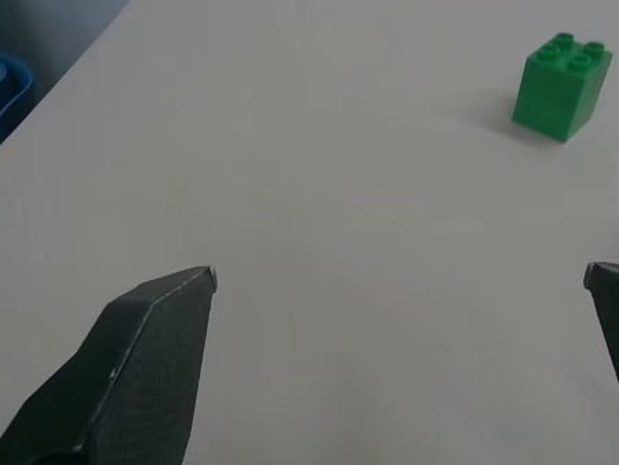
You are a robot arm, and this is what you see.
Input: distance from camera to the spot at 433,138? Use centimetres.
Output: Approximately 25.4 cm.
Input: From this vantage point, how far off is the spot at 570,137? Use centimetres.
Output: Depth: 25.2 cm.
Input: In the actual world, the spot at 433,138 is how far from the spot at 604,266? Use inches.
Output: Around 6.6 in.
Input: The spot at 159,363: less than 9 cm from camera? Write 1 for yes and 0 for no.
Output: 1
